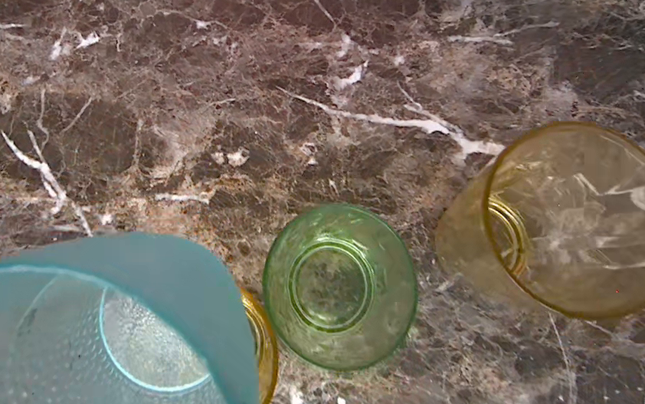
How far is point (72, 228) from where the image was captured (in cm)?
37.6

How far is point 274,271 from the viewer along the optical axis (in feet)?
0.984

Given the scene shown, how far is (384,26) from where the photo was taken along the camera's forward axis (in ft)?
1.350

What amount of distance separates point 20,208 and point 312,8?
10.84 inches

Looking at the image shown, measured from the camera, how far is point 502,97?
408 mm

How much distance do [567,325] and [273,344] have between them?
0.213 metres

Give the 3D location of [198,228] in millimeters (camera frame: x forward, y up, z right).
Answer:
(382, -19, -95)

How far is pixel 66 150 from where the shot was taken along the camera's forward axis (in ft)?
1.259

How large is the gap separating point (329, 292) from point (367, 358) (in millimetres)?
88

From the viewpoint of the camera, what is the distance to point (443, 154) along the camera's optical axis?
399 mm

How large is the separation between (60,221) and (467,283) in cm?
30.2

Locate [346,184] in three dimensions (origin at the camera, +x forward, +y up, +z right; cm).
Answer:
(39.3, 1.3, 1.5)

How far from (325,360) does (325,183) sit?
0.448 feet

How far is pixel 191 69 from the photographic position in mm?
399

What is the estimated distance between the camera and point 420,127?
402mm

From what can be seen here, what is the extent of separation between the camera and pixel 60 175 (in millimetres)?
381

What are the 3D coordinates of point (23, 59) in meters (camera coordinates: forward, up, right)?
(0.393, 0.111, -0.252)
